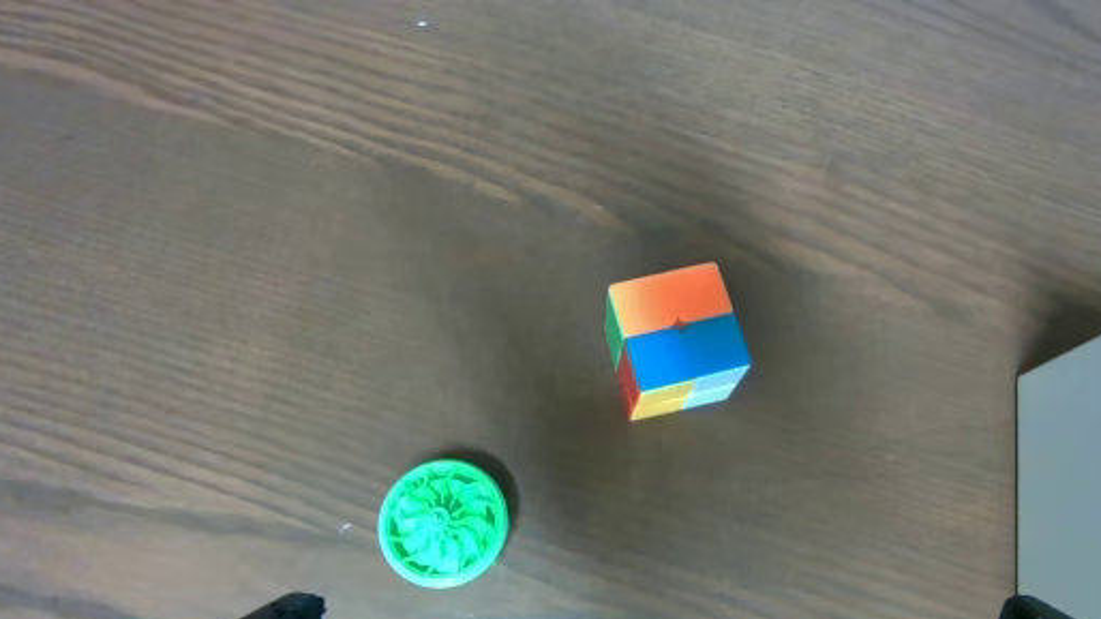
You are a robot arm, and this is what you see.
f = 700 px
A straight line from the multicoloured cube at [680, 354] to the green round toy at [442, 515] would be 12cm long.
To grasp the green round toy, the gripper must open about 5cm.
By my estimate, the green round toy is 28cm from the camera.
The image puts the multicoloured cube at a depth of 29cm.
